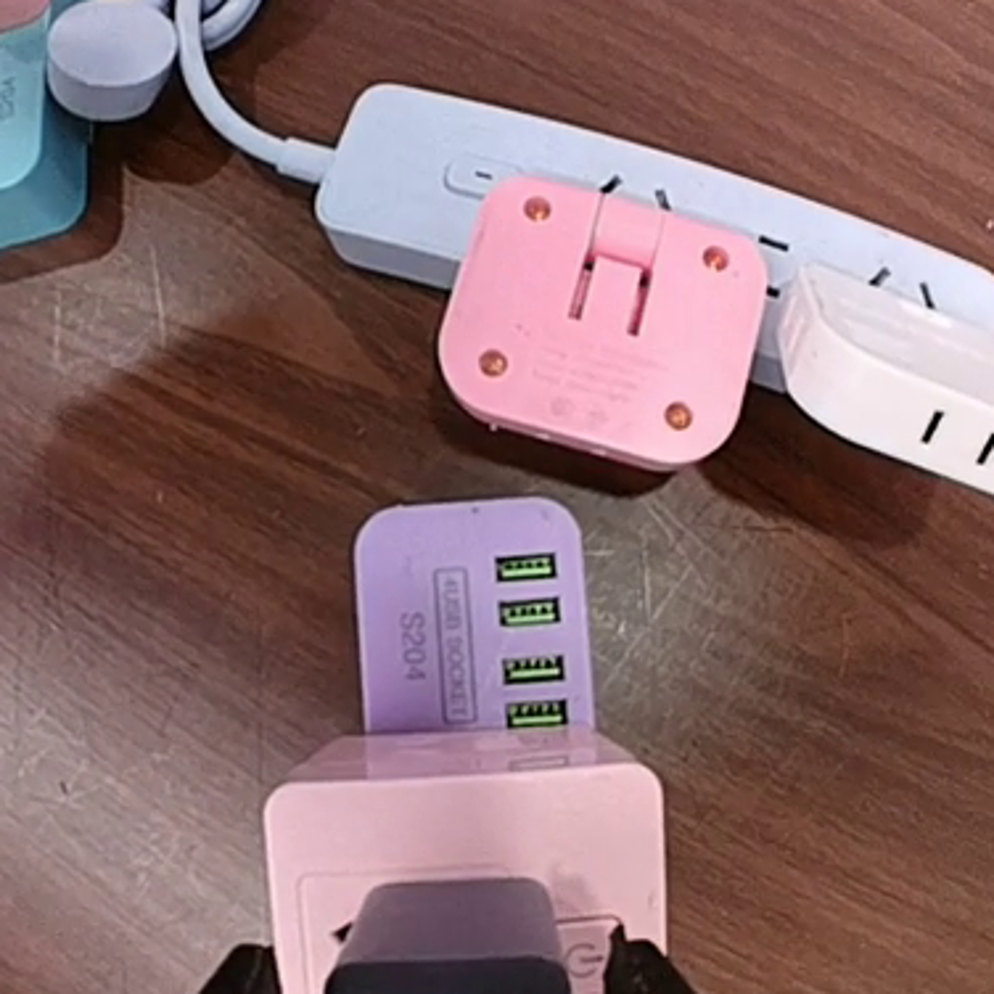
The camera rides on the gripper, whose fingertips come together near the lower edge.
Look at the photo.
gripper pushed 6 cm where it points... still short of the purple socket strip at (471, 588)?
yes

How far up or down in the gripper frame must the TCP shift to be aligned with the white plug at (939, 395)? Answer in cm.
up 4.9 cm

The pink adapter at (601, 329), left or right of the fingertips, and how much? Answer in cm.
right 3.4 cm

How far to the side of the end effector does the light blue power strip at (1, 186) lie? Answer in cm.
left 11.7 cm

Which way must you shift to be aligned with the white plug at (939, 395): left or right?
right

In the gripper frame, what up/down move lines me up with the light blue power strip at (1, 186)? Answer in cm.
up 8.2 cm

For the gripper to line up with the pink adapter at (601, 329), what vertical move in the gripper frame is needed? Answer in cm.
up 4.9 cm

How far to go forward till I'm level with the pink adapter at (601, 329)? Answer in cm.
11.9 cm

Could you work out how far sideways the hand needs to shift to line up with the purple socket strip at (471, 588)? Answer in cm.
right 0.7 cm

